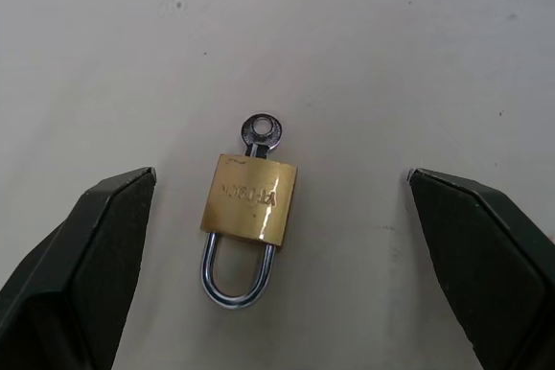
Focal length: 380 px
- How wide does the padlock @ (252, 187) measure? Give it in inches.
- I'd say 0.8 in.
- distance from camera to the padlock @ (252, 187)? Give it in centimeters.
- Looks like 9.9 cm.
